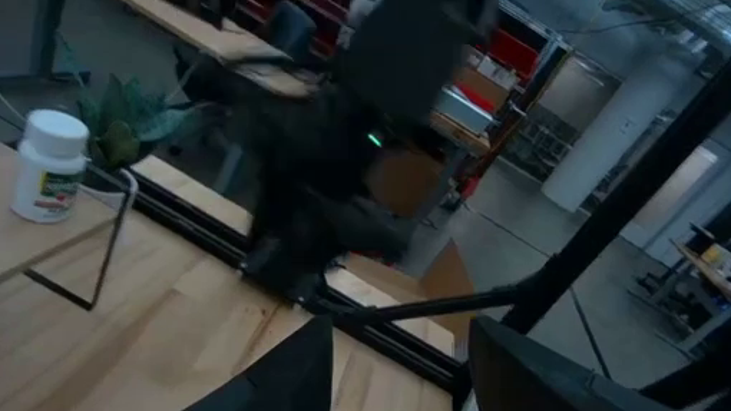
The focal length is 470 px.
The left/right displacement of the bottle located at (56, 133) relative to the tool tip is 28 centimeters left.
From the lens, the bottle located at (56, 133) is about 40 centimeters away.
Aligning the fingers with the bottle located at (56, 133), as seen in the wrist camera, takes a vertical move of 2 centimeters up.
